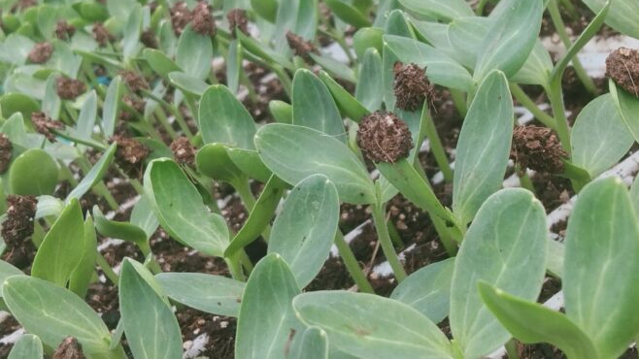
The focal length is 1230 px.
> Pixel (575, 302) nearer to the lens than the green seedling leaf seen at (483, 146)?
yep
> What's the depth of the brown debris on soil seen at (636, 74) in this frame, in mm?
Somewhere near 289 mm.
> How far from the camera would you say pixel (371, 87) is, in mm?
344 mm.
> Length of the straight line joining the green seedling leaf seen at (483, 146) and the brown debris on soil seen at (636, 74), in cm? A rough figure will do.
Roughly 4 cm.
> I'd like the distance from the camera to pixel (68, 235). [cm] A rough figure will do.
Maybe 31 cm.
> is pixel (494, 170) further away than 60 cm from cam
nope
